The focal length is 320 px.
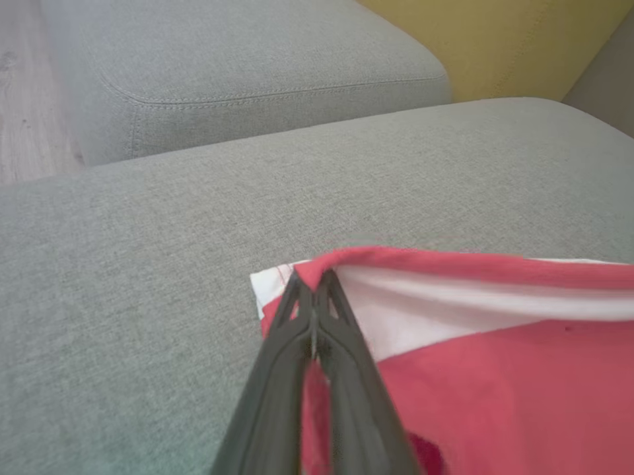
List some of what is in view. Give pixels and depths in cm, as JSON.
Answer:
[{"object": "yellow backrest", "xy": [497, 40], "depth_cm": 53.8}]

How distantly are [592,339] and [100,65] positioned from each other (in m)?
0.475

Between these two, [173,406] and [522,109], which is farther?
[522,109]

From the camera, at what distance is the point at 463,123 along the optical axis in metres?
0.333

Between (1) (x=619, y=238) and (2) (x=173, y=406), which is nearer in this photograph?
(2) (x=173, y=406)

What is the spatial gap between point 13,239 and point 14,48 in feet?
4.327

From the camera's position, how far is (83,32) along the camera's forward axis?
0.388 m

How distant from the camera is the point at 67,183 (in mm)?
182

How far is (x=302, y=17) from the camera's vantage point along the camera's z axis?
0.484m

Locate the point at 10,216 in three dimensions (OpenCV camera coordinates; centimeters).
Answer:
(-15.5, -1.1, 15.5)

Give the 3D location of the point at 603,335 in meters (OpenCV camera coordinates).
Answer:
(0.128, 0.044, 0.139)

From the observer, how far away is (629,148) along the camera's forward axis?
0.387 m

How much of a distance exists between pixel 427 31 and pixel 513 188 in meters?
0.520

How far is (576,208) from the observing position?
242 mm

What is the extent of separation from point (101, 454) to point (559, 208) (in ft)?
0.976

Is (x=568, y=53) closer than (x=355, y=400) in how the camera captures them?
No

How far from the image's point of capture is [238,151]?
23.4 centimetres

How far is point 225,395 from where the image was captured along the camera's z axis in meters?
0.110
